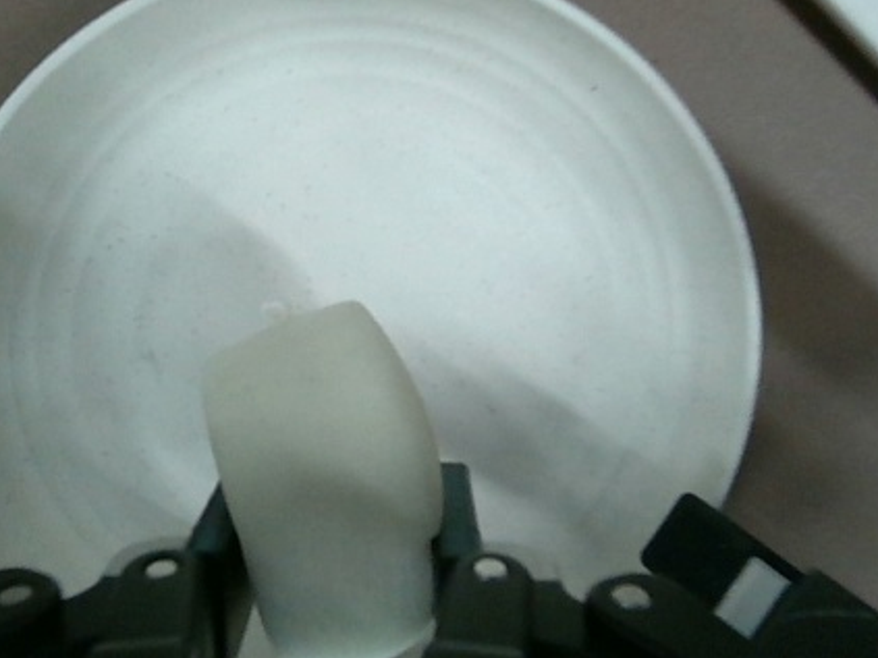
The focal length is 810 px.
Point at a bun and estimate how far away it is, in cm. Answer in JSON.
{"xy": [324, 507], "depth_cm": 13.0}
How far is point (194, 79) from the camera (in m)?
0.18
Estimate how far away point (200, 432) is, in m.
0.21
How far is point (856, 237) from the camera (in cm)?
21.9
